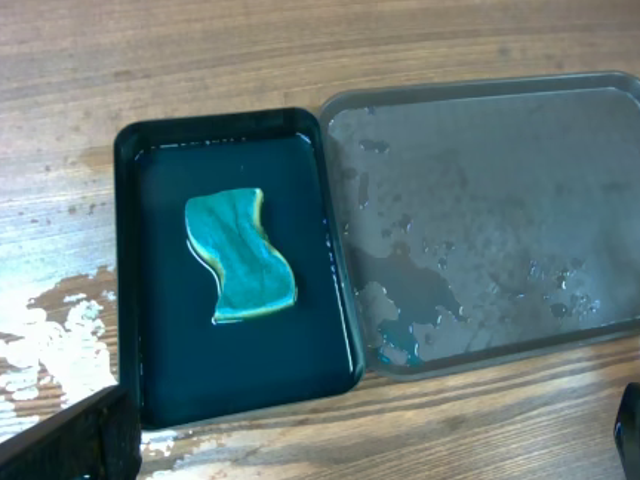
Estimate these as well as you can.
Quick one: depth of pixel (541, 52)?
The depth is 55 centimetres.
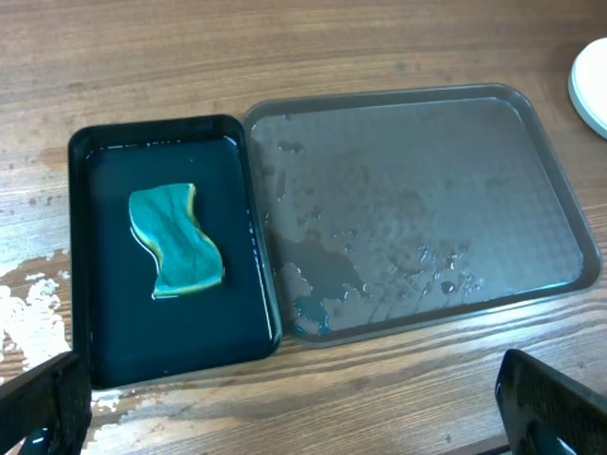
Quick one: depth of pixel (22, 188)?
The depth is 43 centimetres.
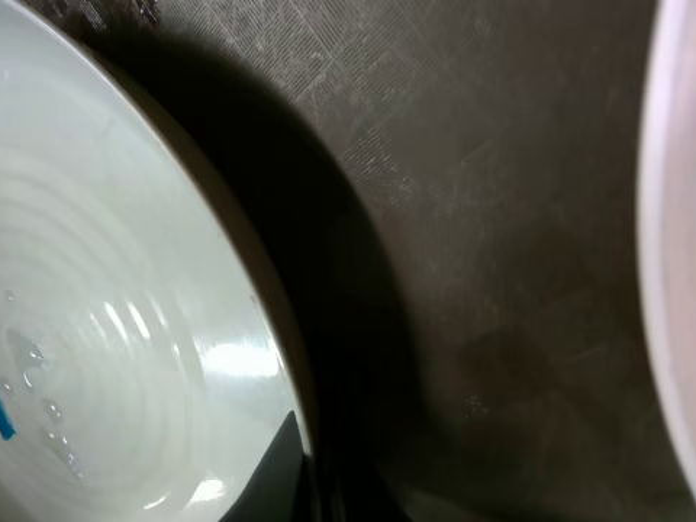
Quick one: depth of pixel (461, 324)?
The depth is 8 centimetres.
